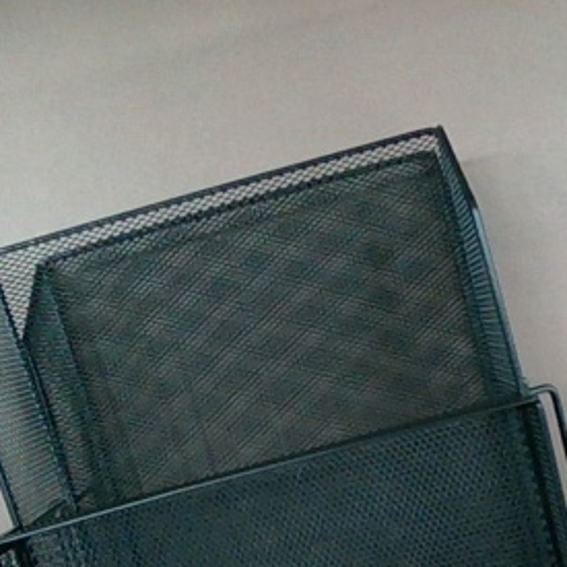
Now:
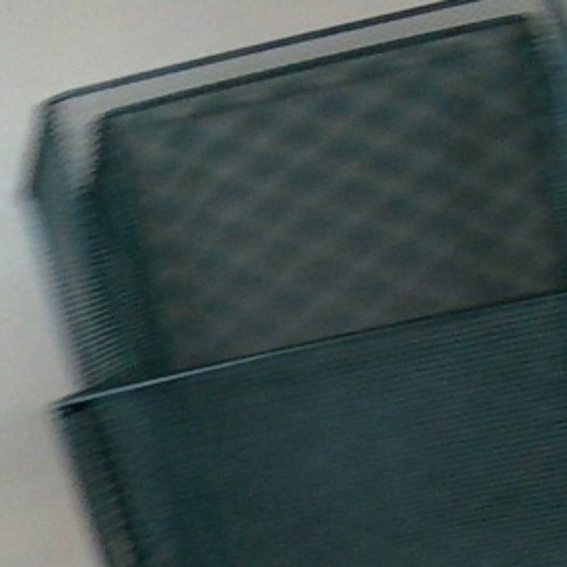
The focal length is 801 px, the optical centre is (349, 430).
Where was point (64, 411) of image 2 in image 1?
[1, 549]
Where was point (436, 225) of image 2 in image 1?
[358, 346]
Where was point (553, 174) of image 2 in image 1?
[464, 293]
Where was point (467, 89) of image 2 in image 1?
[377, 221]
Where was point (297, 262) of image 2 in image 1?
[230, 387]
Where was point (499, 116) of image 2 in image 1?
[410, 243]
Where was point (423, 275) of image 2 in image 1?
[350, 392]
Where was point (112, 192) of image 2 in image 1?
[50, 333]
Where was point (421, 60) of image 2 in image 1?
[333, 198]
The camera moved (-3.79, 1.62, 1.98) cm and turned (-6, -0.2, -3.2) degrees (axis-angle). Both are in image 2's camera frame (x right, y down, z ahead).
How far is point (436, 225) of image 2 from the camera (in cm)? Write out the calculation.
Match in image 1: (358, 346)
Lens distortion: small
Corrected for the turn = (358, 346) rotated by (6, 0.2, 3.2) degrees = (368, 261)
Parallax in x = 368 - 436 = -68 px
Pixels from centre = 368 - 349 = 19 px
Depth = (focal length * move right - pixels from centre * move ahead) / parallax = (801 * (-3.79) - 19 * 1.98) / (-68) = (-3035.79 - 37.62) / (-68) = -3073.41 / (-68) = 45.2 cm
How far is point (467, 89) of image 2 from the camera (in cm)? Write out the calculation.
Match in image 1: (377, 221)
Lens distortion: small
Corrected for the turn = (377, 221) rotated by (6, 0.2, 3.2) degrees = (395, 131)
Parallax in x = 395 - 467 = -72 px
Pixels from centre = 395 - 349 = 46 px
Depth = (focal length * move right - pixels from centre * move ahead) / parallax = (801 * (-3.79) - 46 * 1.98) / (-72) = (-3035.79 - 91.08) / (-72) = -3126.87 / (-72) = 43.4 cm
